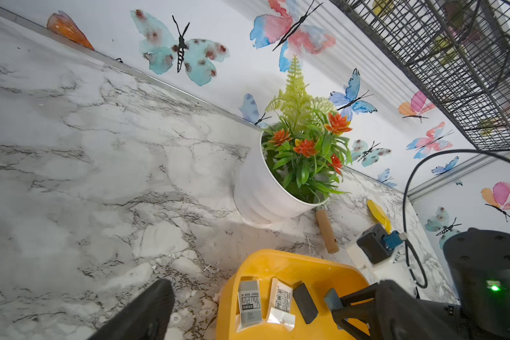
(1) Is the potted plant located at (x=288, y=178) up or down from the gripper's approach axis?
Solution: down
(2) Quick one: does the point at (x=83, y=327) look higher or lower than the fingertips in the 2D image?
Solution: lower
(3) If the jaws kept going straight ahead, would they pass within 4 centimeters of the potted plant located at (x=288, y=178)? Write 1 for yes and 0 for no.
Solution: 0
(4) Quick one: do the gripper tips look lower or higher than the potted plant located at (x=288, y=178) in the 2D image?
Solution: lower
